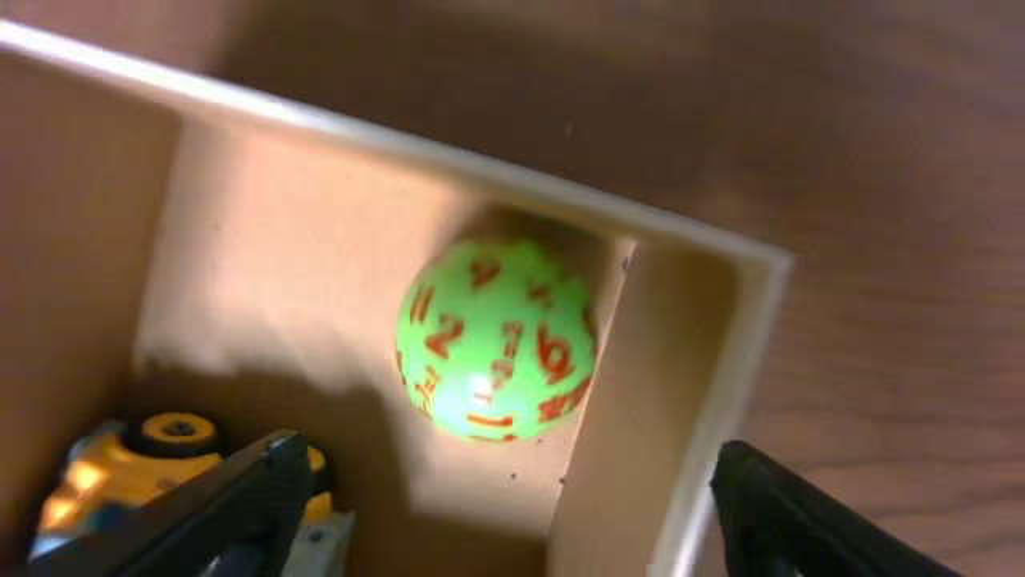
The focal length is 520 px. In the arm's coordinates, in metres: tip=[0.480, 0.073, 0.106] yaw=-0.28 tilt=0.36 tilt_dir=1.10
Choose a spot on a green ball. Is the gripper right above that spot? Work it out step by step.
Green ball: at (497, 345)
Spot straight below the gripper: (494, 393)
Gap right in the image ≈ 0.001 m
Gap up in the image ≈ 0.014 m
Image right, in the arm's axes = (cos(yaw), sin(yaw)) = (cos(-0.28), sin(-0.28)) = (0.961, -0.276)
Image up, in the arm's axes = (-sin(yaw), cos(yaw)) = (0.276, 0.961)
Move = gap right × image right + gap up × image up = 0.001 × (0.961, -0.276) + 0.014 × (0.276, 0.961) = (0.005, 0.013) m
New position = tip + move = (0.480, 0.073) + (0.005, 0.013) = (0.485, 0.086) m
Length of the move = √(0.005² + 0.013²) = 0.014 m
Lined up (within 0.02 m)? 0.014 < 0.02, so yes
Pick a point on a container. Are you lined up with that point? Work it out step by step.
Container: at (229, 218)
Spot straight below the gripper: (494, 393)
Gap right in the image ≈ -0.101 m
Gap up in the image ≈ 0.053 m
Image right, in the arm's axes = (cos(yaw), sin(yaw)) = (cos(-0.28), sin(-0.28)) = (0.961, -0.276)
Image up, in the arm's axes = (-sin(yaw), cos(yaw)) = (0.276, 0.961)
Move = gap right × image right + gap up × image up = -0.101 × (0.961, -0.276) + 0.053 × (0.276, 0.961) = (-0.082, 0.079) m
New position = tip + move = (0.480, 0.073) + (-0.082, 0.079) = (0.398, 0.152) m
Length of the move = √((-0.082)² + 0.079²) = 0.114 m
Lined up (within 0.02 m)? 0.114 ≥ 0.02, so no
